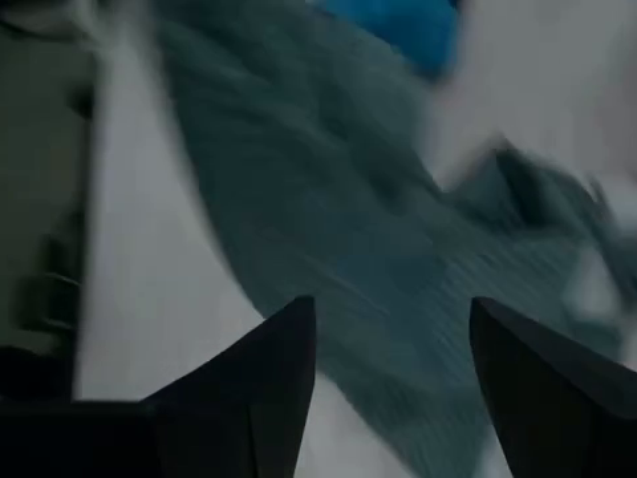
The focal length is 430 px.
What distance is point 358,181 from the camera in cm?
40.8

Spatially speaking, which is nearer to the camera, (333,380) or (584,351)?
(584,351)

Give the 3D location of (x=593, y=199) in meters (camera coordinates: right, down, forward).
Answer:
(0.253, -0.036, 0.377)

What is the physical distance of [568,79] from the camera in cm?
42.8

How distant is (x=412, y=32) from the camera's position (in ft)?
1.34

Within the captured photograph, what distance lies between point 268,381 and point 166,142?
1.488ft

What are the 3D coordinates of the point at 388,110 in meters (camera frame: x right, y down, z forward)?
(0.069, -0.125, 0.417)

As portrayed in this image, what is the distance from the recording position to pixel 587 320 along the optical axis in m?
0.33

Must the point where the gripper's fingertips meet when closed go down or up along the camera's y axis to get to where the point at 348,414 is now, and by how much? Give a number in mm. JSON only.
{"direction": "down", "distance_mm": 126}

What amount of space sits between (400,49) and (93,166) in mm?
346

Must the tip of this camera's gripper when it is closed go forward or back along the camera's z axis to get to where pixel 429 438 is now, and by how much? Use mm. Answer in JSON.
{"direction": "forward", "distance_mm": 214}

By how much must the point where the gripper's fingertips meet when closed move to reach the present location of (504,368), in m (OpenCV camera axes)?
(0.019, 0.007, -0.025)

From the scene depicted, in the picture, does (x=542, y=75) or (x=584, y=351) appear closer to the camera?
(x=584, y=351)

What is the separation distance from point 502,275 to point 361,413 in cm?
16.1

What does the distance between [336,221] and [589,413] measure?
343mm

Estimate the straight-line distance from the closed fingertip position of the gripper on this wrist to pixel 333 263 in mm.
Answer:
276

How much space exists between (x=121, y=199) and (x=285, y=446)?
0.43 meters

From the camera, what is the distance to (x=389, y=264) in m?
0.37

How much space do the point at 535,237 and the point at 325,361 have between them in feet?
0.68

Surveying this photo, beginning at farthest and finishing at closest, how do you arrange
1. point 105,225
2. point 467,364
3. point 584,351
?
point 105,225, point 467,364, point 584,351

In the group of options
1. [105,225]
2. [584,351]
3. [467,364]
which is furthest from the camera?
[105,225]

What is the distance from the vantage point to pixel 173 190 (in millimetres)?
454

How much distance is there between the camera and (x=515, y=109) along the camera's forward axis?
425mm

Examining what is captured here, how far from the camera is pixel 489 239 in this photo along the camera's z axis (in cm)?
36.1

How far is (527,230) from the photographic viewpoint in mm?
361

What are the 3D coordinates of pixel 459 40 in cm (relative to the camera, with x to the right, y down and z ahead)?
(15.7, -22.0, 46.4)
